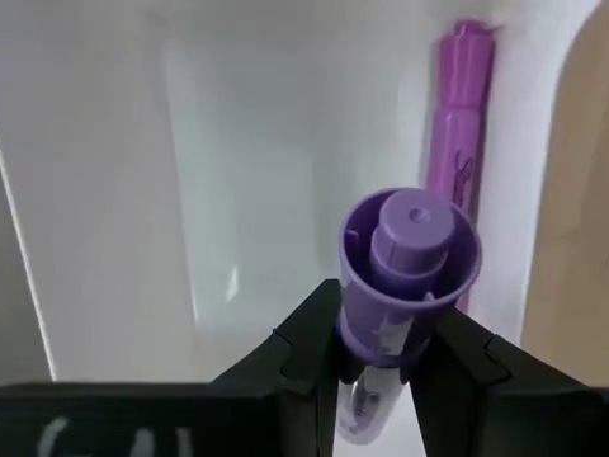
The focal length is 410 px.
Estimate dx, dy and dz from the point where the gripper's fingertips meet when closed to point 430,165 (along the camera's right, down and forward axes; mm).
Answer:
(30, -45, 49)

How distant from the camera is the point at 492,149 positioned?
0.153 metres

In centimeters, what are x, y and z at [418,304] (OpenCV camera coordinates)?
(1.7, 1.1, 5.9)

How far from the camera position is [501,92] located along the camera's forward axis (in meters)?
0.149

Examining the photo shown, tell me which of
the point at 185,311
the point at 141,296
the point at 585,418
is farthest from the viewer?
the point at 185,311

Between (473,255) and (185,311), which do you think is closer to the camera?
(473,255)

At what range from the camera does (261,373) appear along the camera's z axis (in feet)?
0.199

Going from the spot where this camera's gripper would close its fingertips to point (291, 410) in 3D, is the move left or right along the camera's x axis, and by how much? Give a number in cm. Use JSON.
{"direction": "left", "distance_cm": 2.1}

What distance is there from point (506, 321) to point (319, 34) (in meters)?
0.122

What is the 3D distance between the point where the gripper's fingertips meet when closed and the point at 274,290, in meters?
0.083

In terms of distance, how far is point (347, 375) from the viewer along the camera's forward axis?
0.082 metres

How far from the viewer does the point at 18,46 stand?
98mm

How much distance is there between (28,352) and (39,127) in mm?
161

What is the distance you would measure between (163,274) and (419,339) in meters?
0.120

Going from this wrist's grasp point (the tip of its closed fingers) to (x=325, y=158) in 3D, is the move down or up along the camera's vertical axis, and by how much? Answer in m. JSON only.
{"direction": "up", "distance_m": 0.048}

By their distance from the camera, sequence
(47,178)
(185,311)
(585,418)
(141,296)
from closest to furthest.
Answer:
(585,418)
(47,178)
(141,296)
(185,311)

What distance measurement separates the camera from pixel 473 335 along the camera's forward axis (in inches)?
2.83

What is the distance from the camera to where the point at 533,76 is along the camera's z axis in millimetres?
147

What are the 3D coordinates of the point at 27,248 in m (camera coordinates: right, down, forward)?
(-0.067, 0.005, 0.104)

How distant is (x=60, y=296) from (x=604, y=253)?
0.642ft

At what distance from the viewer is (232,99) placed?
164 millimetres

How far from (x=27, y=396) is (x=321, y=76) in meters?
0.144

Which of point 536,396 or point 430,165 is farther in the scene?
point 430,165

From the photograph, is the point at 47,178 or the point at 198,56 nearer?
the point at 47,178

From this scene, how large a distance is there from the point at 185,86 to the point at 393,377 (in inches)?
5.34

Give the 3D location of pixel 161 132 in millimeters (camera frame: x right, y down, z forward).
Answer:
(-54, -36, 162)

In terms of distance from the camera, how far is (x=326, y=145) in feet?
0.537
